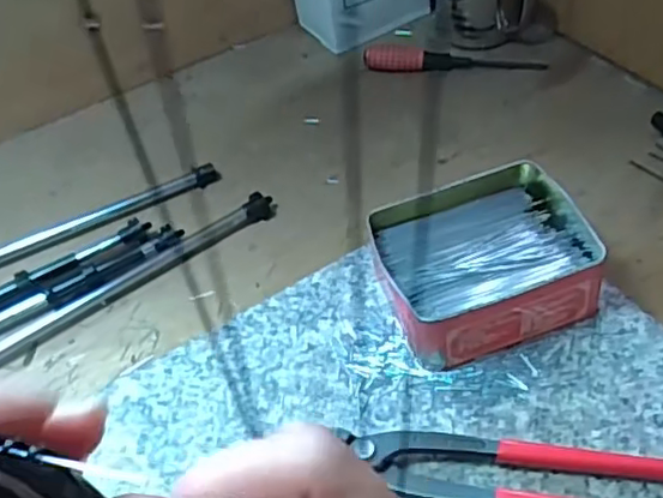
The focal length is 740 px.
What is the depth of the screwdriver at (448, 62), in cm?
67.8
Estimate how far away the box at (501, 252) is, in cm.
45.2
